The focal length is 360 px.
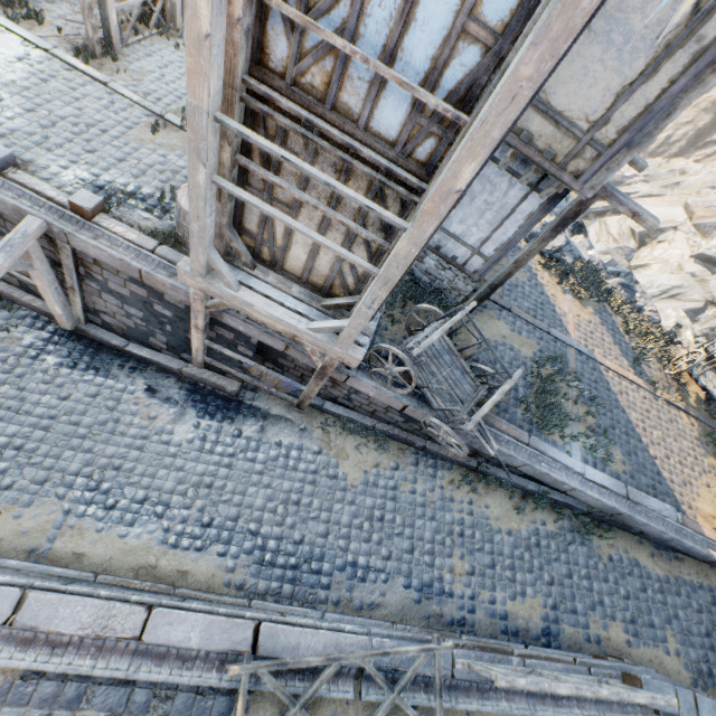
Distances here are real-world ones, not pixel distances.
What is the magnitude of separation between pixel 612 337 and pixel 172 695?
1415 cm

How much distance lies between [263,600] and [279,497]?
1.96 metres

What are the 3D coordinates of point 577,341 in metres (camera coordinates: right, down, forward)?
(6.87, -0.51, 11.20)

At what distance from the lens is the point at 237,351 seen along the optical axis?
8.31 metres

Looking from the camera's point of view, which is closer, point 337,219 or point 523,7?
point 523,7

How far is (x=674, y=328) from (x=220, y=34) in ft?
54.1

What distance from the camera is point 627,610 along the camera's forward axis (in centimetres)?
849

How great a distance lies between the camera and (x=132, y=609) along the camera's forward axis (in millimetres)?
4590

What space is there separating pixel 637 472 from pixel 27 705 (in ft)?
40.6

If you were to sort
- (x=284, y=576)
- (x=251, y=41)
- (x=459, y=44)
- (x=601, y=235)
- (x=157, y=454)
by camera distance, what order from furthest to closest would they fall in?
1. (x=601, y=235)
2. (x=157, y=454)
3. (x=284, y=576)
4. (x=251, y=41)
5. (x=459, y=44)

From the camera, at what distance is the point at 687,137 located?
37.9m

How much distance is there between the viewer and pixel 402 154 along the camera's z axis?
14.7 feet

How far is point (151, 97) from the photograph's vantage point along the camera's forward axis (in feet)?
30.1

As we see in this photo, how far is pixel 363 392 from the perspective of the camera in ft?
26.0

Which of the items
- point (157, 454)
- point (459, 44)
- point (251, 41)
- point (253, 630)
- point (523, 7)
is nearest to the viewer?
point (523, 7)

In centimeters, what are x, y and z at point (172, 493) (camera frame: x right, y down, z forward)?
(-404, 297, 782)

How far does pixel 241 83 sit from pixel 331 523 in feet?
26.4

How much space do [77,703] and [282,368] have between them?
20.0 ft

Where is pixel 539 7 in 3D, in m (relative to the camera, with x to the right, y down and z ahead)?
(1.52, -2.94, 3.00)

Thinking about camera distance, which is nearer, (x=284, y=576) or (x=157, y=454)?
(x=284, y=576)

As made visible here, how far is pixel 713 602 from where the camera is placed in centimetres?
899

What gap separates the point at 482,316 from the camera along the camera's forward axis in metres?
10.1

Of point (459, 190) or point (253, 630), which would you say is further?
point (253, 630)
